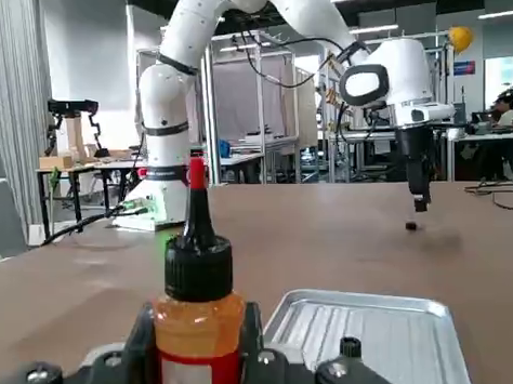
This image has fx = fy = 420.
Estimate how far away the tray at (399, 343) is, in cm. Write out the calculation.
Physical size ≈ 22.8 cm
Edge pixels: (282, 298), (468, 374)
Size in the image = √((468 − 282)² + (374 − 298)²) = 201 px
Depth = focal length × physical size ÷ size in the image = 420 × 22.8 ÷ 201 = 47.6 cm
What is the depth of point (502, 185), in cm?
128.1
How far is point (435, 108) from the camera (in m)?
0.762
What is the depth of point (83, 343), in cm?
49.6
